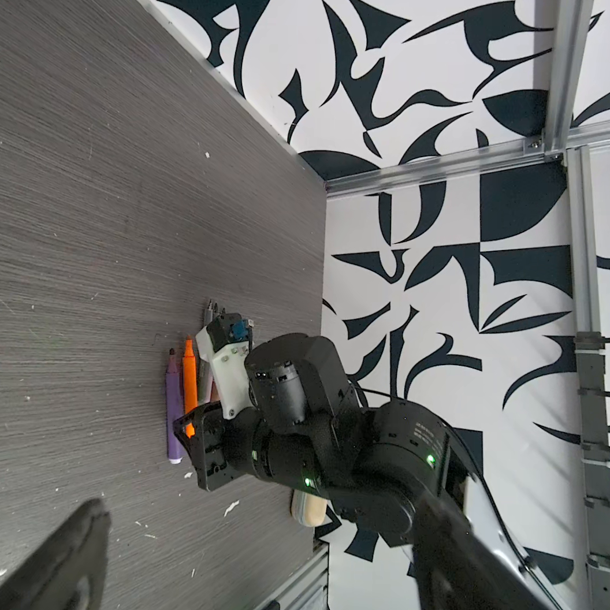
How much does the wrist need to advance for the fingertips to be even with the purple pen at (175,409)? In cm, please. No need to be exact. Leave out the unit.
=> 29
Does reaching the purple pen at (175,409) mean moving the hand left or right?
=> left
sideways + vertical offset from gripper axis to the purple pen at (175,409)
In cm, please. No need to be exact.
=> left: 9 and down: 22
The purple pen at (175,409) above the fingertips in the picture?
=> yes
